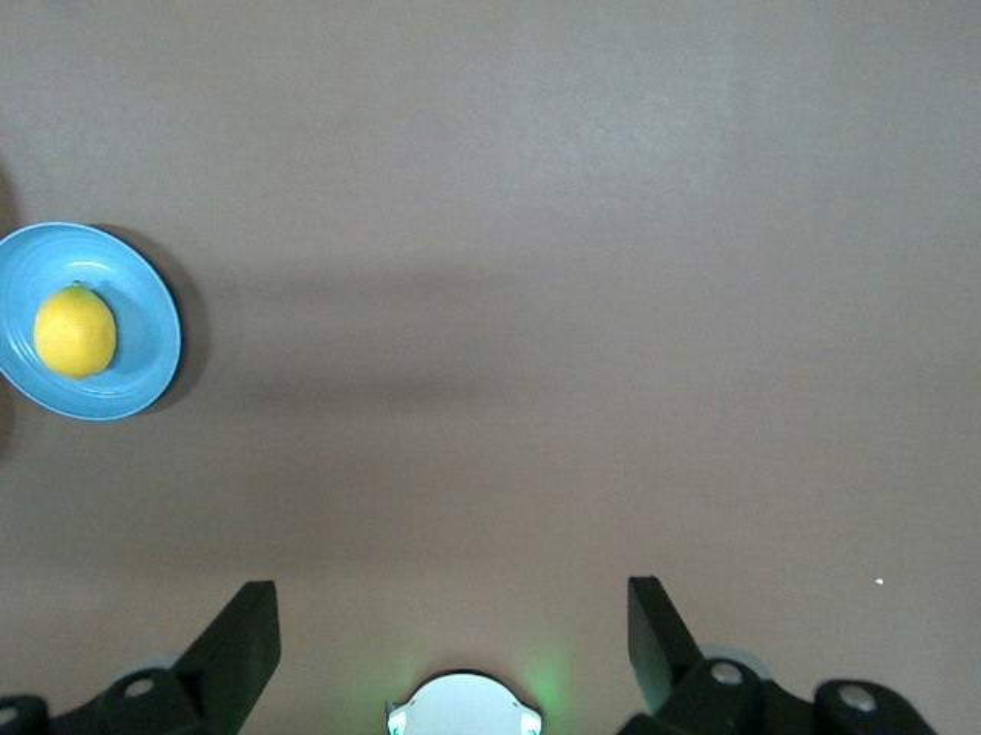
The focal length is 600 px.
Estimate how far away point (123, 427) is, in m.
0.627
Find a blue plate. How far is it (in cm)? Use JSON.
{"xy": [150, 345], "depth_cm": 58.7}
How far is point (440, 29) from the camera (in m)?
0.516
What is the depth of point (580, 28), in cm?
51.3
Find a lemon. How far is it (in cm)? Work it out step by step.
Pixel: (72, 331)
Edges: (52, 370), (99, 298)
Size in pixels = sqrt((99 - 52)^2 + (370 - 298)^2) = 86 px
True size: about 7.8 cm
Distance = focal length * true size / size in pixels = 600 * 7.8 / 86 = 54.4 cm
